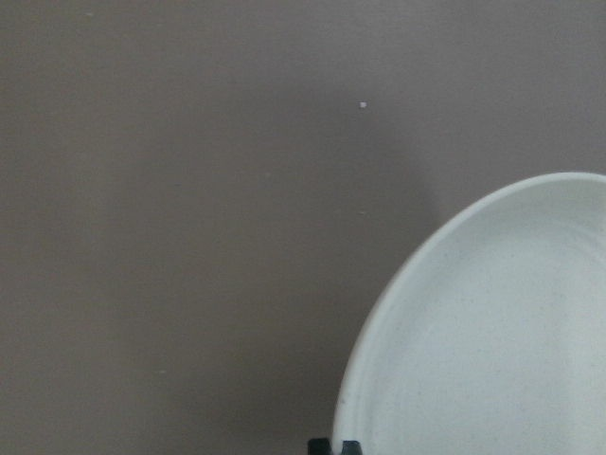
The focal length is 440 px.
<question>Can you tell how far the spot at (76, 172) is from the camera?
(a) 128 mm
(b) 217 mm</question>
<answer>b</answer>
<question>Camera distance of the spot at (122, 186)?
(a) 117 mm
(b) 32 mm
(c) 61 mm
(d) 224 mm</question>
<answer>d</answer>
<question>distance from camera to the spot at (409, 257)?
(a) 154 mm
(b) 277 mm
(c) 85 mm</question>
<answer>b</answer>
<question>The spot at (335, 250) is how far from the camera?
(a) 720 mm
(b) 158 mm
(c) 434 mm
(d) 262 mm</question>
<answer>d</answer>
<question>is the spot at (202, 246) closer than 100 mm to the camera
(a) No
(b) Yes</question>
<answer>a</answer>
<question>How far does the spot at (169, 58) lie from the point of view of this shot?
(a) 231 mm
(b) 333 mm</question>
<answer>a</answer>
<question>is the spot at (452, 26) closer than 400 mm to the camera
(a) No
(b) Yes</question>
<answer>b</answer>
